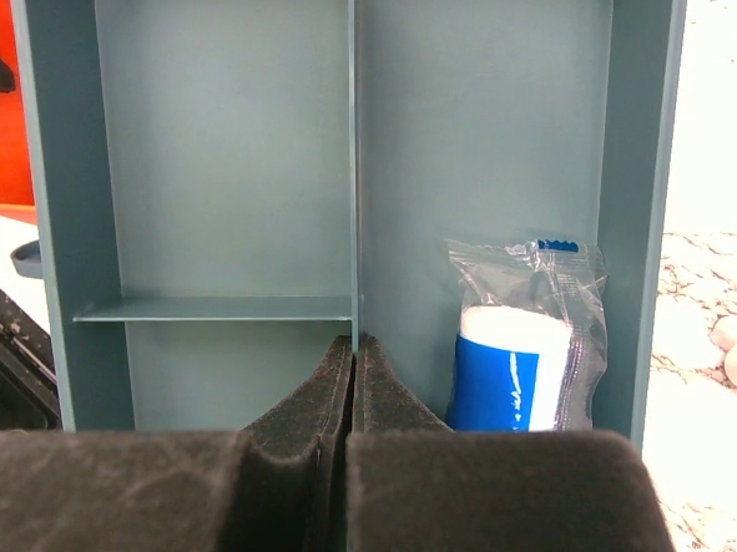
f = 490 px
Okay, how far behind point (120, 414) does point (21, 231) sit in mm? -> ~280 millimetres
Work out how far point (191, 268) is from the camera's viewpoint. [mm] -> ~146 millimetres
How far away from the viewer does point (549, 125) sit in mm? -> ~138 millimetres
